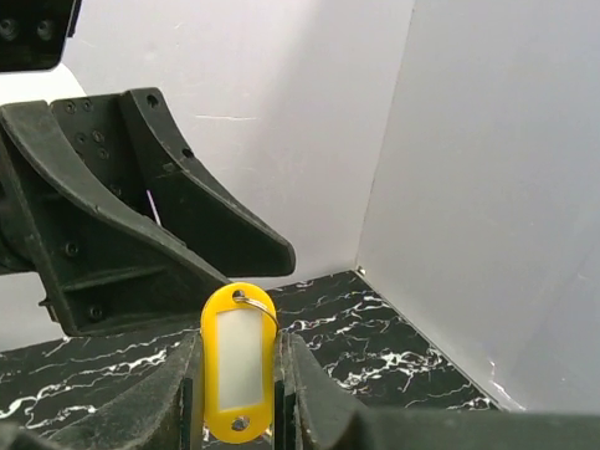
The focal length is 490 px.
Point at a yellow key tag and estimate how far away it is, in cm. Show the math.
Position in the image: (237, 318)
Opposite edges: (239, 282), (239, 443)
Size in the image = 443 - 282 = 161 px
Real size ≈ 4.5 cm
Depth = focal length · real size / size in the image = 490 · 4.5 / 161 = 13.7 cm
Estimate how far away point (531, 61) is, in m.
0.64
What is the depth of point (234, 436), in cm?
13.8
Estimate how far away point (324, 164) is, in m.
0.87
